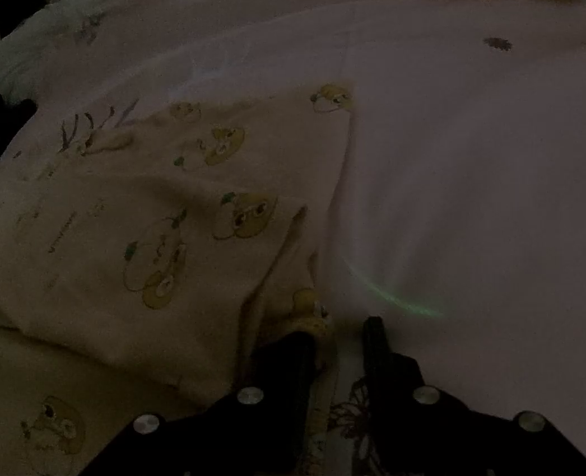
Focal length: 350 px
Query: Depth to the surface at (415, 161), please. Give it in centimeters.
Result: 14.6 centimeters
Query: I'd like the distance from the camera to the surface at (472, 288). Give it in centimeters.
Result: 10.3 centimeters
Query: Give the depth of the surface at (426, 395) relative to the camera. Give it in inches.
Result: 2.9 inches
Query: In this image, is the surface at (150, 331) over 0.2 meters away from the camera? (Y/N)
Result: N
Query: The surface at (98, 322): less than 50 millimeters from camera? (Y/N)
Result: N
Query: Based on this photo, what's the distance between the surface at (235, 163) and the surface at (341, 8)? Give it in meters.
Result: 0.224 meters
